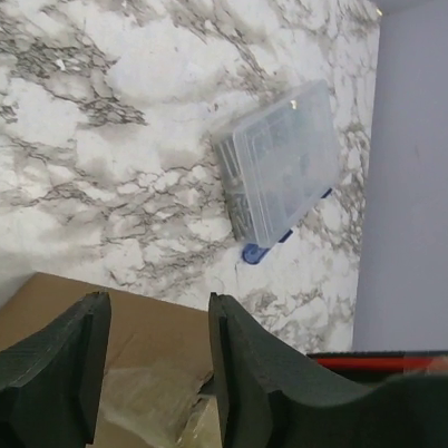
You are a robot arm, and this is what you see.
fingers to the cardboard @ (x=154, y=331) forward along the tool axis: 0.8 in
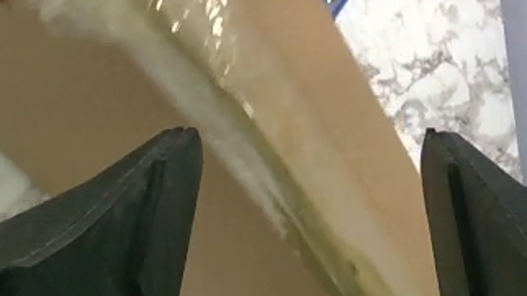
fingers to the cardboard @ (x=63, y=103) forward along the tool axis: 2.4 in
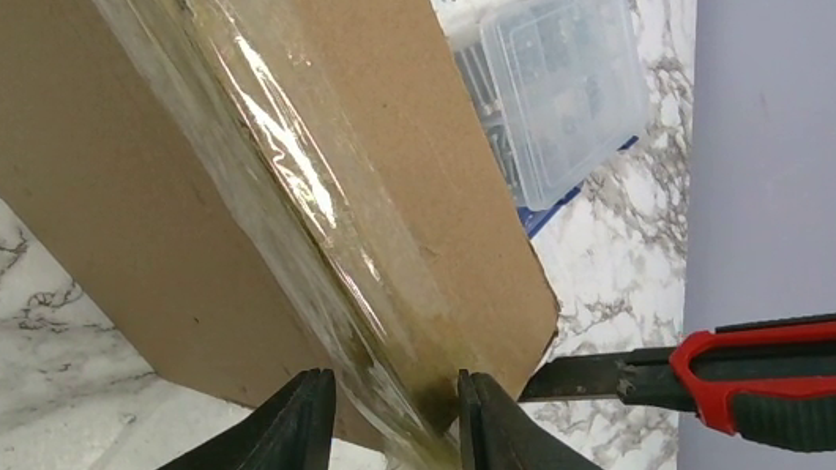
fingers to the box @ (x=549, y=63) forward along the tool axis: 13.1 in
